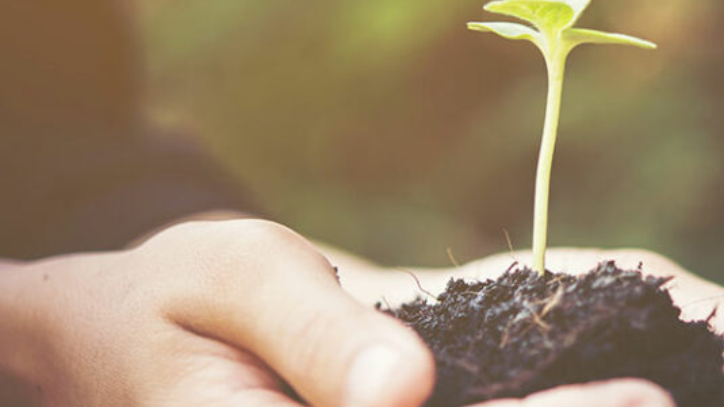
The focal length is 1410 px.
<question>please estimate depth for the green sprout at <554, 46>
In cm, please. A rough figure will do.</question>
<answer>27 cm from the camera.</answer>
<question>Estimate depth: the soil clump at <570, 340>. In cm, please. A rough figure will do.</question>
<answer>Close to 24 cm.</answer>
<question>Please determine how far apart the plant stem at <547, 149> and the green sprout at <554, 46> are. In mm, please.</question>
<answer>~20 mm</answer>
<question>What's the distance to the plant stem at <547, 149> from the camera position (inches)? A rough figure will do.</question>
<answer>Looks like 11 in.</answer>
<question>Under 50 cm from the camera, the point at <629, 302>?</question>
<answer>yes</answer>
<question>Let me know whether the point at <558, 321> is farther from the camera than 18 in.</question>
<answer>no</answer>
